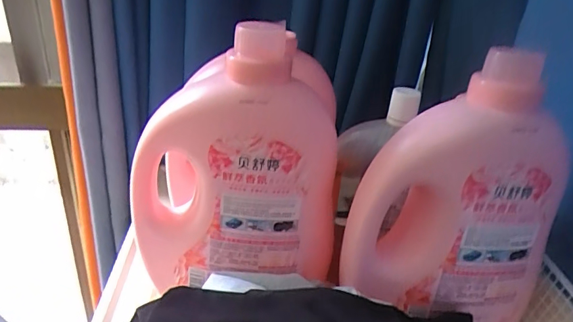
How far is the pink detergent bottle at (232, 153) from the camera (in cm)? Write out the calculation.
Edge pixels: (241, 21), (241, 270)
Real size ≈ 27.7 cm
Size in pixels = 270 − 21 = 249 px
Focal length ≈ 460 px
Depth = focal length × real size ÷ size in pixels = 460 × 27.7 ÷ 249 = 51.2 cm
